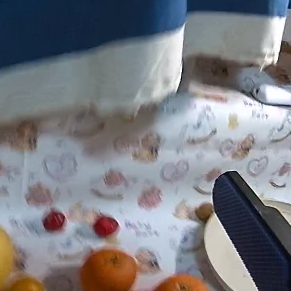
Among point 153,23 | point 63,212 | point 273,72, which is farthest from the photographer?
point 273,72

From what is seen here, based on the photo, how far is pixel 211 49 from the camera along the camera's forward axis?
0.293 m

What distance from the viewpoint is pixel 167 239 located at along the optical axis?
13.71 inches

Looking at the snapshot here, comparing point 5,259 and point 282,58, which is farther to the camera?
point 282,58

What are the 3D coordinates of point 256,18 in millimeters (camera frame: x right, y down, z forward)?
(110, -112, 261)

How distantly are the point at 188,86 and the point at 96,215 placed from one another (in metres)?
0.190

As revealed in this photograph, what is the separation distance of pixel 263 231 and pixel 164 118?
10.10 inches

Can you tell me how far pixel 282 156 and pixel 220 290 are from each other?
0.222m

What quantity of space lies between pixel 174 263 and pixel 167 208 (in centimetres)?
8.9

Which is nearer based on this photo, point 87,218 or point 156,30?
point 156,30

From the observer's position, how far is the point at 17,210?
325 mm

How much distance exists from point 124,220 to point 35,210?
0.105m

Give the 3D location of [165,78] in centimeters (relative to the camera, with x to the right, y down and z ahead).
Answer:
(1.6, -4.9, 22.7)

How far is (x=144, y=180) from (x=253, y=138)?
0.489 ft

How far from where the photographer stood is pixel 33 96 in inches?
9.64

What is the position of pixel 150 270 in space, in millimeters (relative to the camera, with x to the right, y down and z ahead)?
(10, 128, 300)

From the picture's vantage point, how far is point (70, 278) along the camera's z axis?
26.9 centimetres

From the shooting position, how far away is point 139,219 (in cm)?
37.0

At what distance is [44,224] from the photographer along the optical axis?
313 millimetres

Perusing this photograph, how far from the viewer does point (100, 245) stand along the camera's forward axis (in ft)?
1.052

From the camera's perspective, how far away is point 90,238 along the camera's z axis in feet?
1.067

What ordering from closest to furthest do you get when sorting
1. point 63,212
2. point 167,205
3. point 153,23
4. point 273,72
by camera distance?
point 153,23 → point 63,212 → point 167,205 → point 273,72
